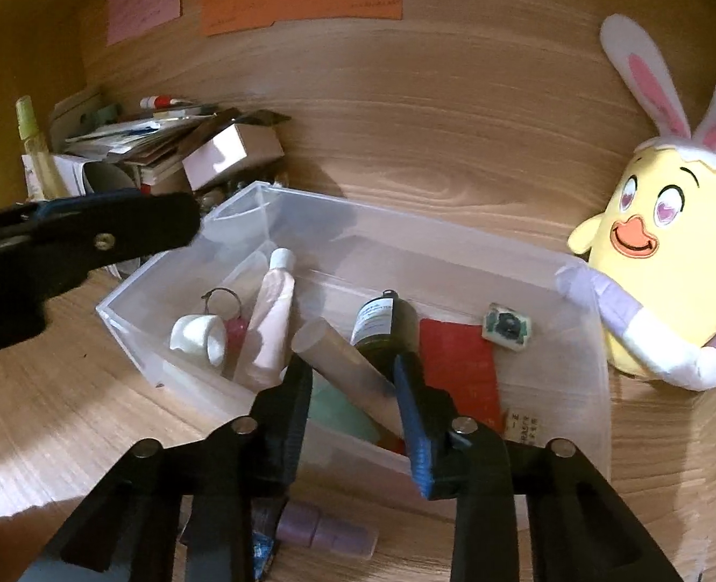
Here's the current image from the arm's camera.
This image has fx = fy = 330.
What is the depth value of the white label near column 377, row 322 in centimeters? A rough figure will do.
18 cm.
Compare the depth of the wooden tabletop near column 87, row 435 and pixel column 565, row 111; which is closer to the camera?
The wooden tabletop near column 87, row 435.
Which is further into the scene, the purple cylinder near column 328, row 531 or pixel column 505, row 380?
Pixel column 505, row 380.
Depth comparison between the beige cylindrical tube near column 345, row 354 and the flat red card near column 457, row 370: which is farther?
The flat red card.
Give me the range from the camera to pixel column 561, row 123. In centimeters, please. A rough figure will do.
22 cm.
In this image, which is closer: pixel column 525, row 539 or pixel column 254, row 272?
Pixel column 525, row 539.
